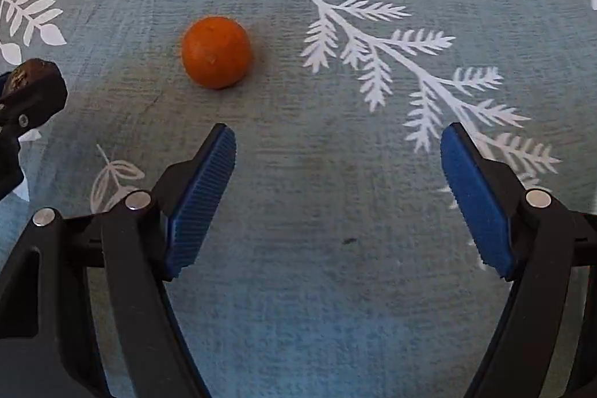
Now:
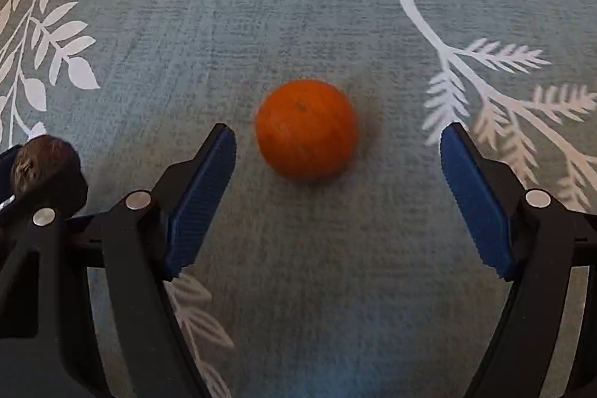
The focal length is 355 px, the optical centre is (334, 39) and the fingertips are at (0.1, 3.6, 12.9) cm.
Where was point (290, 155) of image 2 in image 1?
[201, 61]
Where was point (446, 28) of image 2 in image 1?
out of view
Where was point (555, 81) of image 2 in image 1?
[413, 26]
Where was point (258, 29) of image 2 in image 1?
out of view
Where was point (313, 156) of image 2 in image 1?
[217, 60]
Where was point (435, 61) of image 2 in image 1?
[315, 13]
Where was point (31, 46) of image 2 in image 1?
[6, 20]
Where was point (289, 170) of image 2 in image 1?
[200, 76]
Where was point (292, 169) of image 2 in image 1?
[202, 75]
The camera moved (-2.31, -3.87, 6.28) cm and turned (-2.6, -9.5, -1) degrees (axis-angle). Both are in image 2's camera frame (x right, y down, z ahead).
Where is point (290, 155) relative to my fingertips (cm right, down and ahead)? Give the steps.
Match in image 1: (201, 61)
Lens distortion: small
With the camera's turn undone = (201, 61) rotated by (2.6, 9.5, 1) degrees = (265, 42)
Parallax in y = 42 - 155 = -113 px
Pixels from centre = 42 - 39 = 3 px
Depth = (focal length * move down - pixels from centre * move ahead) / parallax = (355 * (-3.87) - 3 * 6.28) / (-113) = (-1373.85 - 18.84) / (-113) = -1392.69 / (-113) = 12.3 cm
Right of the camera ~ -1.6 cm
Down from the camera ~ 4.2 cm
Offset = (right, down, depth) - fingertips = (-1.6, 4.2, 12.3) - (0.1, 3.6, 12.9) = (-1.7, 0.6, -0.6) cm
Would the fingertips close on that exact spot? yes
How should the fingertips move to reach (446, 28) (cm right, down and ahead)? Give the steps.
Match in image 1: out of view, so can't triangulate
Estimated depth ~ 18.3 cm
Right of the camera ~ 6.0 cm
Down from the camera ~ -0.6 cm
Offset = (right, down, depth) - fingertips = (6.0, -0.6, 18.3) - (0.1, 3.6, 12.9) = (5.9, -4.2, 5.4) cm
Would the fingertips close on that exact spot? no
